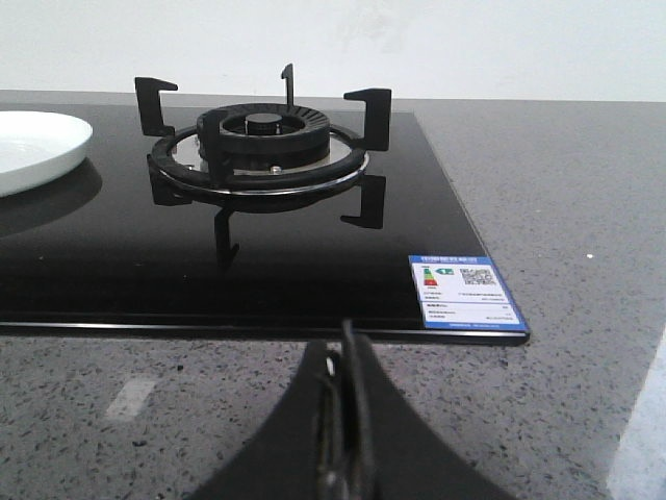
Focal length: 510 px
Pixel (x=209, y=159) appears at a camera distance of 37.5 centimeters.
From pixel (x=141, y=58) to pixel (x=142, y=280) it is 50.2 centimeters.
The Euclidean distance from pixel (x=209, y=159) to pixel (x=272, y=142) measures 4.8 centimeters.
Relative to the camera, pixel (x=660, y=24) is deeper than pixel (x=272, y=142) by 26.7 centimeters.
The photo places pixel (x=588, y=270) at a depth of 29.7 centimeters.
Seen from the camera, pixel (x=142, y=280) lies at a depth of 26.6 centimeters.
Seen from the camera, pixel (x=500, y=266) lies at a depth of 29.9 centimeters.
